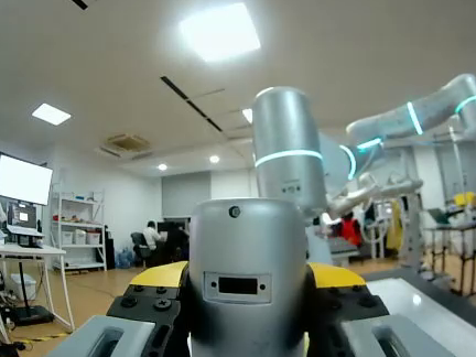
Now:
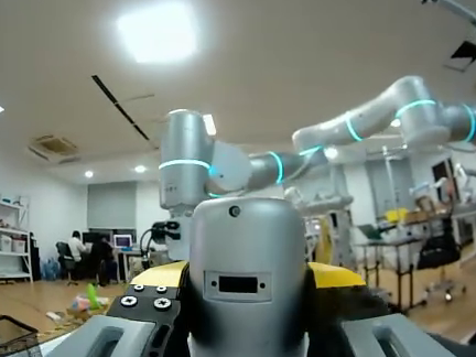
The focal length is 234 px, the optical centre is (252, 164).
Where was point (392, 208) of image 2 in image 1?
[460, 192]
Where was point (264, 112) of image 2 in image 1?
[333, 98]
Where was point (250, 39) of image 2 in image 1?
[312, 29]
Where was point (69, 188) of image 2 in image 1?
[143, 182]
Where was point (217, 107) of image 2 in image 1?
hidden
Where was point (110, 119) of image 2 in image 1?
[182, 115]
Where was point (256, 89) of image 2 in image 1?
[323, 76]
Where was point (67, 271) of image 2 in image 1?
[142, 259]
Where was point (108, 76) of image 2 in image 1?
[176, 76]
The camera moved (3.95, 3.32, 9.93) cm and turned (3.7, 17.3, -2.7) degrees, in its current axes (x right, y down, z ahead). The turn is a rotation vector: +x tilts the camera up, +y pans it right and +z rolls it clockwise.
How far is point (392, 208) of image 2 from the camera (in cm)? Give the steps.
Match in image 1: (460, 192)
Lens distortion: too large to triangulate
Depth ≈ 424.9 cm
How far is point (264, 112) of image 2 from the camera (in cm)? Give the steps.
Match in image 1: (333, 98)
Lens distortion: too large to triangulate
Depth ≈ 333.7 cm
